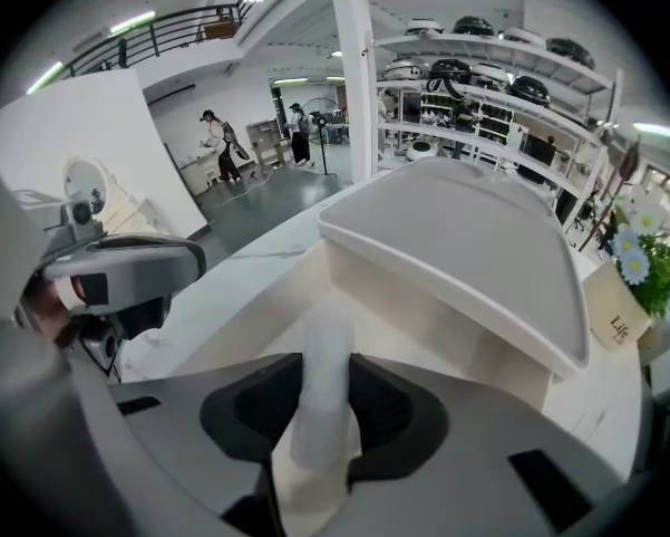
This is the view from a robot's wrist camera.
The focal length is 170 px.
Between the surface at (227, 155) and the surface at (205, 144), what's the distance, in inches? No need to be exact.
about 28 inches

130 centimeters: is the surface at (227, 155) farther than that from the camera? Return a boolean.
true

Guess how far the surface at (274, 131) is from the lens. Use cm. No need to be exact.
about 388 centimeters

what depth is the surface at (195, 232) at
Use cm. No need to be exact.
about 180 centimeters

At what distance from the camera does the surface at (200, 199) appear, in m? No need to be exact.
about 3.05 meters

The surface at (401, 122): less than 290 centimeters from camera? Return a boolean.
true

